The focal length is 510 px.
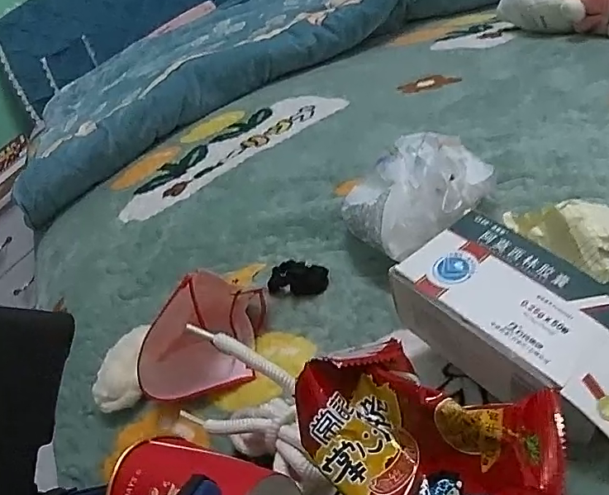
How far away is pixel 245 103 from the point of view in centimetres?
88.5

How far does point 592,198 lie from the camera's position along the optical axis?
331 mm

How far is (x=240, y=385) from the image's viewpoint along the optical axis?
32.0cm

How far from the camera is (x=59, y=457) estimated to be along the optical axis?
0.384 metres

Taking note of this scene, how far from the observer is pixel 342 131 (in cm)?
62.1

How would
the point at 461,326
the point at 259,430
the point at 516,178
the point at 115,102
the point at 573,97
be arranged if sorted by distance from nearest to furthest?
the point at 461,326, the point at 259,430, the point at 516,178, the point at 573,97, the point at 115,102

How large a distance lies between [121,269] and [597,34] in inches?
29.32

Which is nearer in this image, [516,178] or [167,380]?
[167,380]

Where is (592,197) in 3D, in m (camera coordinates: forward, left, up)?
(0.333, -0.208, 0.044)

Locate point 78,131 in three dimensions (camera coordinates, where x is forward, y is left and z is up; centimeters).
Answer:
(94.2, 46.1, 24.3)

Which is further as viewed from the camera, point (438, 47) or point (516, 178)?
point (438, 47)

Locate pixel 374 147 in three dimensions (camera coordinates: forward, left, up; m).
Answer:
(0.551, -0.073, 0.110)

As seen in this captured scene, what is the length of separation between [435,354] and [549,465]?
0.127 metres

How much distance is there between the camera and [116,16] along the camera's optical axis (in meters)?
1.825

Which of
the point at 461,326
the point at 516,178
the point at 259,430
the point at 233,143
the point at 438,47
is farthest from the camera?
the point at 438,47

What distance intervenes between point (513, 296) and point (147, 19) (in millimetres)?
2075

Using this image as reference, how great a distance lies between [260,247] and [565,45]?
1.802 feet

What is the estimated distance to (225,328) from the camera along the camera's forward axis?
1.120 feet

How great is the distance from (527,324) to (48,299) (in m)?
0.609

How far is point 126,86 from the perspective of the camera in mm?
1088

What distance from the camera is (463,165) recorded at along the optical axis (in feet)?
1.121

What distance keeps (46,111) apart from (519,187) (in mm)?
1550

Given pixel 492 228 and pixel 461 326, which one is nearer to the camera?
pixel 461 326
